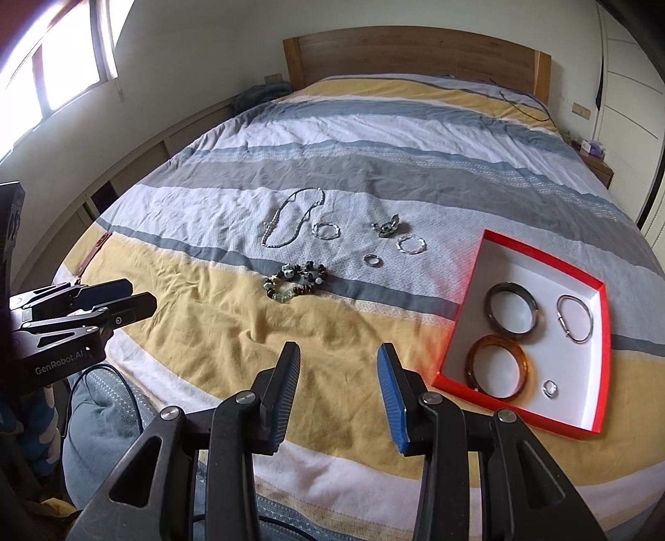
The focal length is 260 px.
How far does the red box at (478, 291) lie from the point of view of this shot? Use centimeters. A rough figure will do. 27 cm
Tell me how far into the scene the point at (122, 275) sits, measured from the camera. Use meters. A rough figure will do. 0.38 m
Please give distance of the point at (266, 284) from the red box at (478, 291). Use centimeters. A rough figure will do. 26 cm
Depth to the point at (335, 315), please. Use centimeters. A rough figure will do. 28 cm
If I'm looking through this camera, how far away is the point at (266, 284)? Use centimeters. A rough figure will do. 30 cm
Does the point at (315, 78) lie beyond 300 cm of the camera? No
